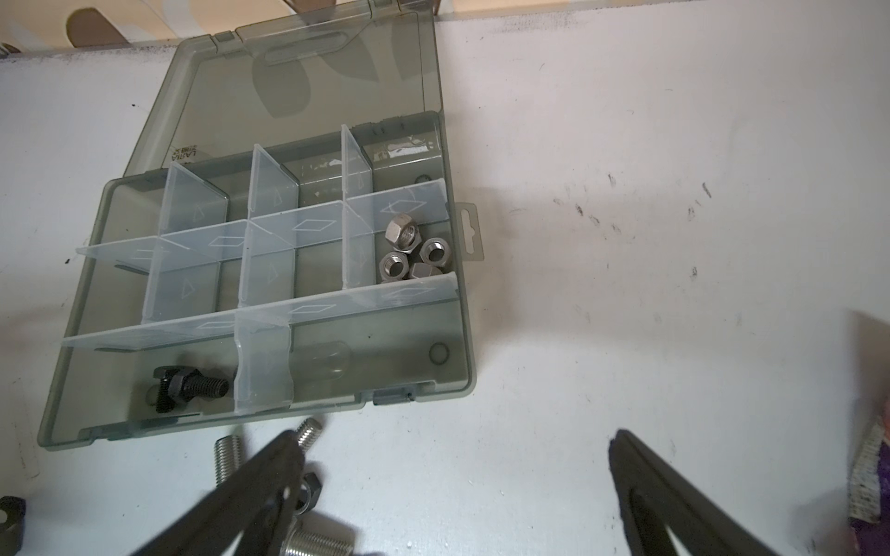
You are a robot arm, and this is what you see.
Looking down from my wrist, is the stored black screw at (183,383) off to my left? Yes.
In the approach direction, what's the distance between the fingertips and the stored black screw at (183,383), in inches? 4.6 in along the approach axis.
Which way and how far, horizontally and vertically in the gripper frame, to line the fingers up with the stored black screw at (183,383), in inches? Move the gripper 8.2 in left and 3.6 in down.
